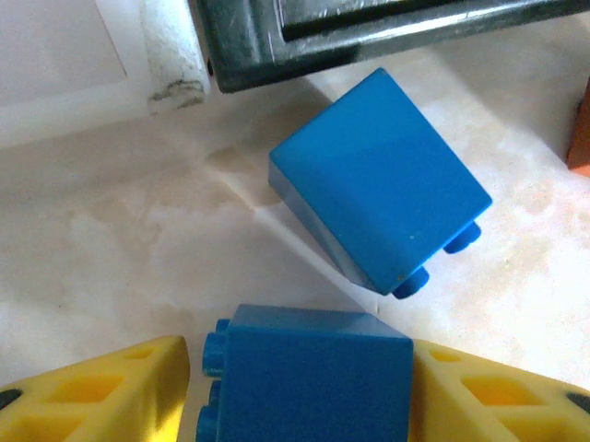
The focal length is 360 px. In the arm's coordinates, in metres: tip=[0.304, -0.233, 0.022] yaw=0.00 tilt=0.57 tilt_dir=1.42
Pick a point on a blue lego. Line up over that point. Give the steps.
Blue lego: pixel (318, 391)
Where the gripper would land: (292, 356)
Offset right in the image ≈ 0.003 m
Offset up in the image ≈ -0.001 m
Image right, in the arm's axes = (cos(yaw), sin(yaw)) = (cos(0.00), sin(0.00)) = (1.000, 0.000)
Image up, in the arm's axes = (-sin(yaw), cos(yaw)) = (0.000, 1.000)
Move = offset right × image right + offset up × image up = 0.003 × (1.000, 0.000) + (-0.001) × (0.000, 1.000) = (0.003, -0.001) m
New position = tip + move = (0.304, -0.233) + (0.003, -0.001) = (0.307, -0.234) m
Distance to move = √(0.003² + (-0.001)²) = 0.003 m
Already lined up (within 0.02 m)? 0.003 < 0.02, so yes
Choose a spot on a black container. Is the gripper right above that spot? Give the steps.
Black container: pixel (369, 28)
Where the gripper would land: (292, 356)
Offset right in the image ≈ 0.014 m
Offset up in the image ≈ 0.074 m
Image right, in the arm's axes = (cos(yaw), sin(yaw)) = (cos(0.00), sin(0.00)) = (1.000, 0.000)
Image up, in the arm's axes = (-sin(yaw), cos(yaw)) = (0.000, 1.000)
Move = offset right × image right + offset up × image up = 0.014 × (1.000, 0.000) + 0.074 × (0.000, 1.000) = (0.014, 0.074) m
New position = tip + move = (0.304, -0.233) + (0.014, 0.074) = (0.318, -0.159) m
Distance to move = √(0.014² + 0.074²) = 0.075 m
Lined up (within 0.02 m)? 0.075 ≥ 0.02, so no
